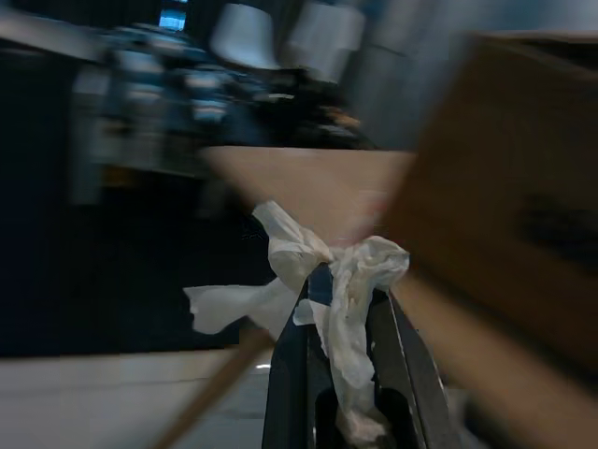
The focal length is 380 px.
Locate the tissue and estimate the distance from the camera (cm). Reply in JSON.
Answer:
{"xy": [349, 318], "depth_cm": 7.6}

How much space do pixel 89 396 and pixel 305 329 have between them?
0.939 meters

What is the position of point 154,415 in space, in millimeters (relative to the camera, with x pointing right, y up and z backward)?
(-321, -417, -816)

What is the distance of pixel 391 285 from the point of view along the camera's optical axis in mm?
86

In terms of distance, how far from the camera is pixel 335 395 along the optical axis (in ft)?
0.219

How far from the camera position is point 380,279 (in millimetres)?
85

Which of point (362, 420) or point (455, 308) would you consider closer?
point (362, 420)

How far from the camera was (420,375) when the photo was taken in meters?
0.067

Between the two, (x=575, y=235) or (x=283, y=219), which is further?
(x=575, y=235)

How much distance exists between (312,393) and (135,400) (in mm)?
924

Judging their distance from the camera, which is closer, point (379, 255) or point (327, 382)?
point (327, 382)

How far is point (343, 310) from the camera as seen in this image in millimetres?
77

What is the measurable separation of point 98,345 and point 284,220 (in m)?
0.962

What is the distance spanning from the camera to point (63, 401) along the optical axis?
0.796 m

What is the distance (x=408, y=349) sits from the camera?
7.1cm

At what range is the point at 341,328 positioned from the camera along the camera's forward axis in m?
0.073

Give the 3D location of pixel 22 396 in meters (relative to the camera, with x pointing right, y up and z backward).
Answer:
(-0.582, -0.360, -0.785)

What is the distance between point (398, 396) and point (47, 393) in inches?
38.59
